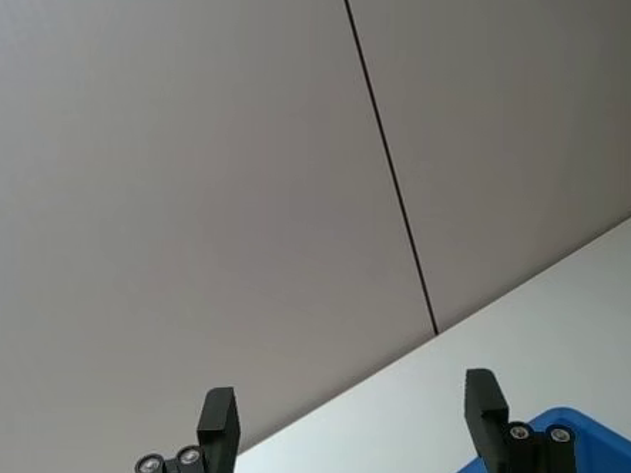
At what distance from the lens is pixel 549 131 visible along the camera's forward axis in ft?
2.045

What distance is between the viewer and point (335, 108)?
50.9 cm

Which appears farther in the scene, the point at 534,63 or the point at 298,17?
the point at 534,63

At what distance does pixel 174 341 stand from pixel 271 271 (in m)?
0.102

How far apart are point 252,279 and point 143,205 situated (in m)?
0.116

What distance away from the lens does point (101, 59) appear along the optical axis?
0.418m

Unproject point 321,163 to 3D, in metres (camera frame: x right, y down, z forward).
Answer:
(0.005, -0.068, 0.513)

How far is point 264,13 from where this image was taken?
0.465m

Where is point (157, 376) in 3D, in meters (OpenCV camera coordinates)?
(-0.133, 0.117, 0.481)

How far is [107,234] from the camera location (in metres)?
0.443

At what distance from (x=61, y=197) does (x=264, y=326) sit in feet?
0.671

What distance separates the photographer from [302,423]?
1.747 feet

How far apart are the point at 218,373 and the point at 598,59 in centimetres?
54.5

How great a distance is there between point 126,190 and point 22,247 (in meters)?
0.084

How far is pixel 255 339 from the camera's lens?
0.516 m

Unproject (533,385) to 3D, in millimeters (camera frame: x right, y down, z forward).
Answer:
(190, 130, 490)

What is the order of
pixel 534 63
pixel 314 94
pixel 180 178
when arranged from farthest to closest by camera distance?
pixel 534 63 > pixel 314 94 > pixel 180 178

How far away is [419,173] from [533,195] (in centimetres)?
16.2

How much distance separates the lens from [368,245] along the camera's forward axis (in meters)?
0.551

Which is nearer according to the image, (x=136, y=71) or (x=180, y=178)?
(x=136, y=71)

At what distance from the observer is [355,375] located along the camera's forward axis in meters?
0.573

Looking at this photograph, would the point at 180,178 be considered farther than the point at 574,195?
No

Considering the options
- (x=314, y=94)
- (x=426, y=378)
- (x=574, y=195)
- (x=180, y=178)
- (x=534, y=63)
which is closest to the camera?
(x=180, y=178)
